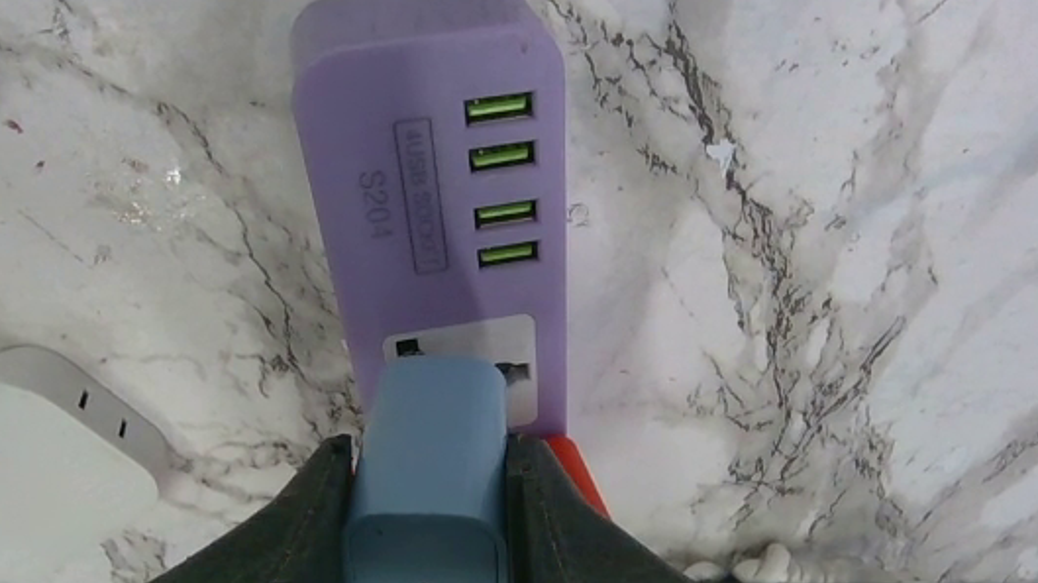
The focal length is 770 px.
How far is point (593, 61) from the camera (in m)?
0.168
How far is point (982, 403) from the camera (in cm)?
26.8
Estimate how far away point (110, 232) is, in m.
0.173
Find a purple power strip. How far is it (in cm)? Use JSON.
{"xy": [397, 63], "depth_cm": 13.0}
